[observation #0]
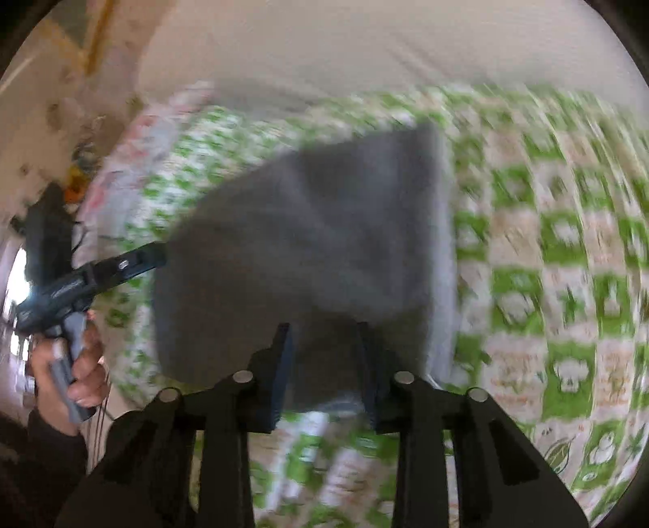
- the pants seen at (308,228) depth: 6.2 inches
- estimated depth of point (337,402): 4.4 inches
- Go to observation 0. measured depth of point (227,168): 14.3 inches
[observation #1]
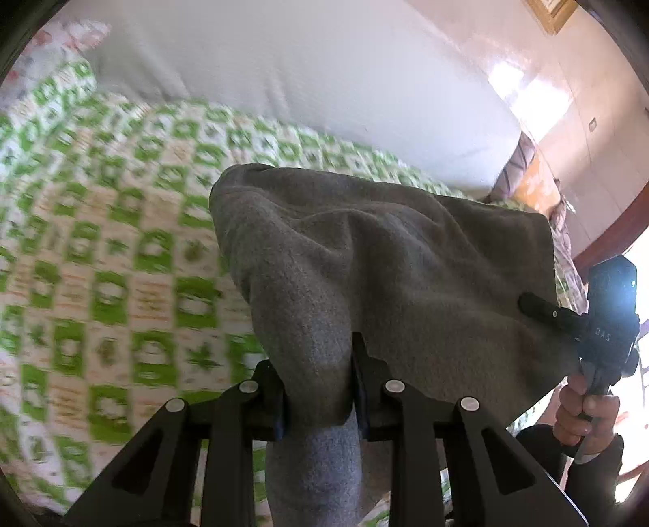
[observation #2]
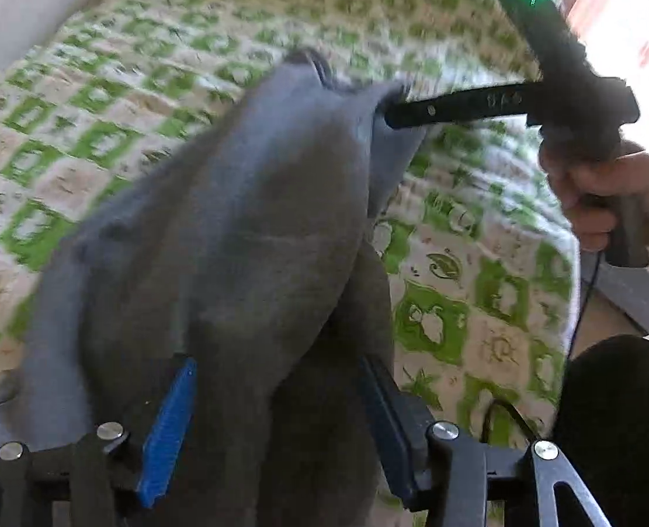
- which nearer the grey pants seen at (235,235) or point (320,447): point (320,447)
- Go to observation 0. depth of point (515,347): 4.1 inches
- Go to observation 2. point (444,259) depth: 8.1 inches
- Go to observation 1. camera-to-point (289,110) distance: 15.5 inches
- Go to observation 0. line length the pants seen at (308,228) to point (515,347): 5.8 inches
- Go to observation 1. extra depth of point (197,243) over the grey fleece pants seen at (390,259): 2.4 inches
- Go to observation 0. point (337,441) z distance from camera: 5.5 inches
